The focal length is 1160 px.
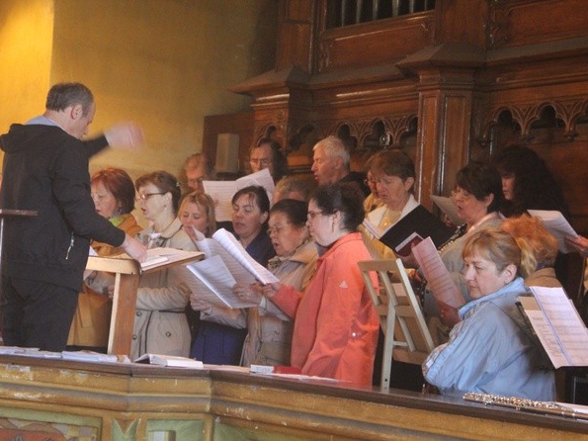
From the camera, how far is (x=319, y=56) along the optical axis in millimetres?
8375

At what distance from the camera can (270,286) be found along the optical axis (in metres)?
5.16

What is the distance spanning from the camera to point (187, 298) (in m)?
5.97

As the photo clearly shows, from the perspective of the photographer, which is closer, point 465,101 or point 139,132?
point 139,132

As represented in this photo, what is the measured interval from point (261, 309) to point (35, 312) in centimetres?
111

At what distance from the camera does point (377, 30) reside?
7.99 metres

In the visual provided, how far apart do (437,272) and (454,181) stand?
240cm

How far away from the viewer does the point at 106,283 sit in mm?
6021

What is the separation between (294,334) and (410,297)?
643mm

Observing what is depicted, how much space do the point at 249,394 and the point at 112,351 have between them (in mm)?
1880

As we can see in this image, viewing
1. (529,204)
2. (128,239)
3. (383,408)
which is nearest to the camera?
(383,408)

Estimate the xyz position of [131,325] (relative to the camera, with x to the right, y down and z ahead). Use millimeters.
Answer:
(-690, 448, 4931)

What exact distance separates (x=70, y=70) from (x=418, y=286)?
4.46 m

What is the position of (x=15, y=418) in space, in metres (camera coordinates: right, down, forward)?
(-0.76, 0.54, 3.15)

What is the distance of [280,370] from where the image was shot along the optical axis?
13.8 feet

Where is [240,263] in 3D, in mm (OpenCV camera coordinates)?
(-236, 190, 5121)

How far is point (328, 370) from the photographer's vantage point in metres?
4.73

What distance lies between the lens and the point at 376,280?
4.89 metres

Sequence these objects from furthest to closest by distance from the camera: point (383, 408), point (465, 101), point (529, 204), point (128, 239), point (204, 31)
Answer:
point (204, 31) > point (465, 101) > point (529, 204) > point (128, 239) > point (383, 408)

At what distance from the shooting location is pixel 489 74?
7.06 meters

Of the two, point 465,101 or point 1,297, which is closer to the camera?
point 1,297

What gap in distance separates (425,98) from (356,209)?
7.64 ft

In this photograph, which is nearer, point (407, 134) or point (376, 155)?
point (376, 155)
